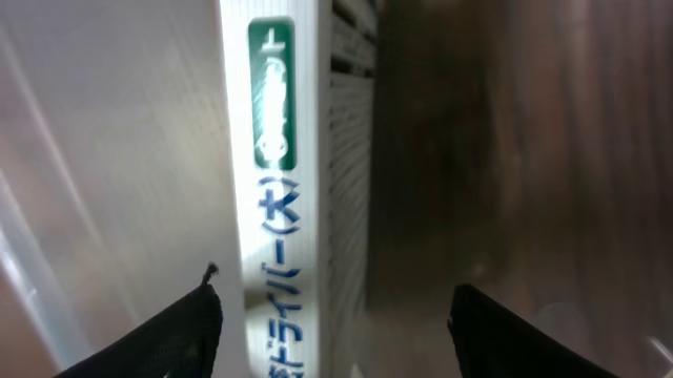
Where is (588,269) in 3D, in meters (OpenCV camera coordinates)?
(0.105, 0.034, 0.139)

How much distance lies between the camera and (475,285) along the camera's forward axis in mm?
153

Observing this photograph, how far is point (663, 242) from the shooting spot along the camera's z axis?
130 millimetres

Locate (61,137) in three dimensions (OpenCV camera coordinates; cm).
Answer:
(-14.8, -2.8, 18.4)

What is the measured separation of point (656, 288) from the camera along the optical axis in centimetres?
13.5

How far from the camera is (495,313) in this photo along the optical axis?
0.242ft

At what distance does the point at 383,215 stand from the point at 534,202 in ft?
0.202

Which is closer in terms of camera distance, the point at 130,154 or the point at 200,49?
the point at 200,49

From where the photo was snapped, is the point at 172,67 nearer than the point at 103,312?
Yes

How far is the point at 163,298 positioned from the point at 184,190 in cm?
7.3

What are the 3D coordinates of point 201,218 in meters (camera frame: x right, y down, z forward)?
(-0.069, 0.016, 0.177)

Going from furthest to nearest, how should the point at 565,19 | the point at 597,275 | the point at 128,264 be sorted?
the point at 128,264 → the point at 597,275 → the point at 565,19

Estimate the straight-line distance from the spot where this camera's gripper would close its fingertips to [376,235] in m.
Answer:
0.066

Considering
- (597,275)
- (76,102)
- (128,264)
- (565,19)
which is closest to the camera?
(565,19)

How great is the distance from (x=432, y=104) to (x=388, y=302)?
9.5cm

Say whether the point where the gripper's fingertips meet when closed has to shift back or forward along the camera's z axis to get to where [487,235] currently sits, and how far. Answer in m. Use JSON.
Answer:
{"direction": "forward", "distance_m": 0.050}

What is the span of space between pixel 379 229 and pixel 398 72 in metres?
0.068

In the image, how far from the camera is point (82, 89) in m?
0.172

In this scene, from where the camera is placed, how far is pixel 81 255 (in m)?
0.206

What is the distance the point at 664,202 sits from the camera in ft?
0.414

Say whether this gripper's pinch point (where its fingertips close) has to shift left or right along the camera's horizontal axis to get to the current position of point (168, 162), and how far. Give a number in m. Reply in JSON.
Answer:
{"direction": "left", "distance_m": 0.083}

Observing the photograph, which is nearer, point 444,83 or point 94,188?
point 444,83

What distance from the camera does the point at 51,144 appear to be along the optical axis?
0.187 meters

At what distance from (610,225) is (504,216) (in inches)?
1.53

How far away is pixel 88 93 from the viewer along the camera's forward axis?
17.2cm

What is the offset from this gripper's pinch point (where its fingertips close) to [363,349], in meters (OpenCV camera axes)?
(0.016, 0.049, 0.082)
